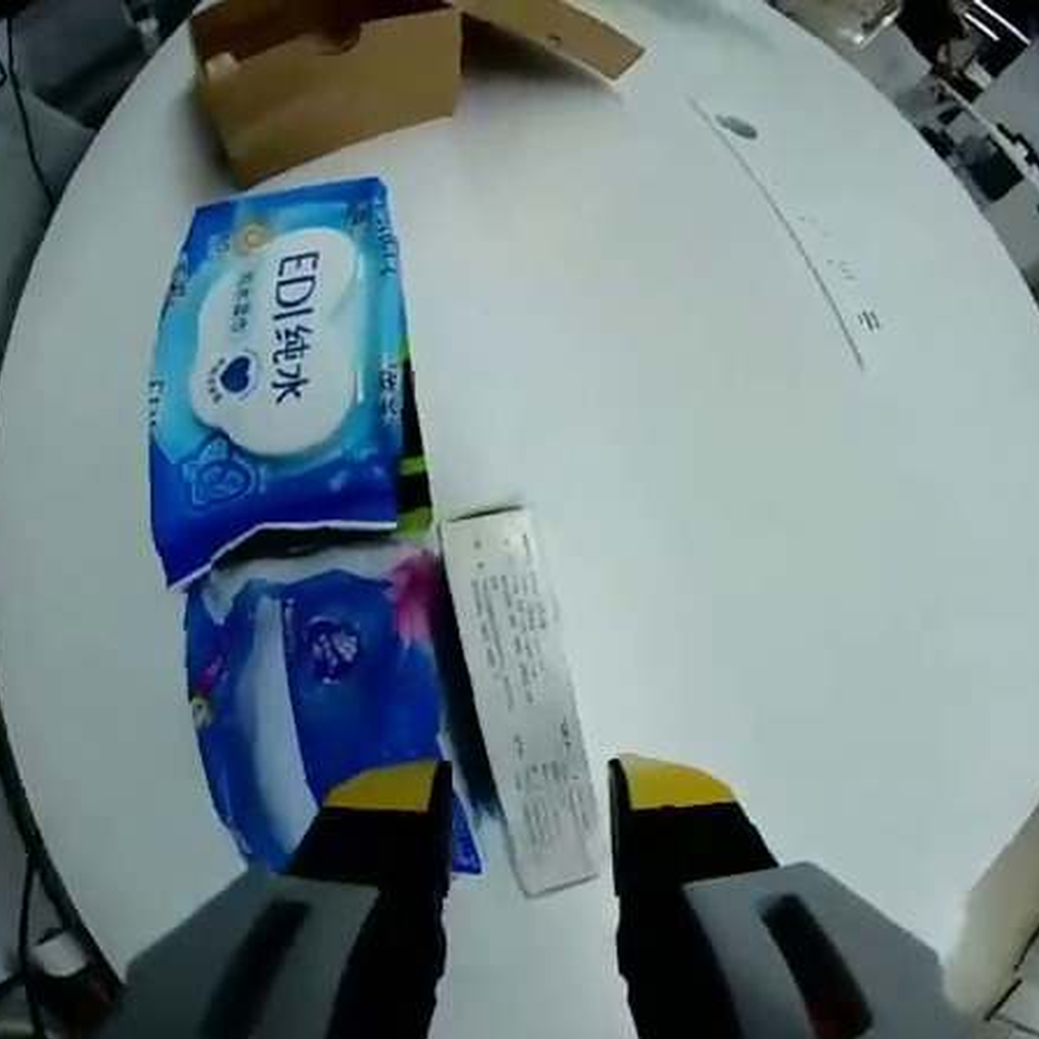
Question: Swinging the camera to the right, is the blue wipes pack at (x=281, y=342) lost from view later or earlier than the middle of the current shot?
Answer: earlier

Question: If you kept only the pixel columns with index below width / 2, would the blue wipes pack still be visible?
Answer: yes

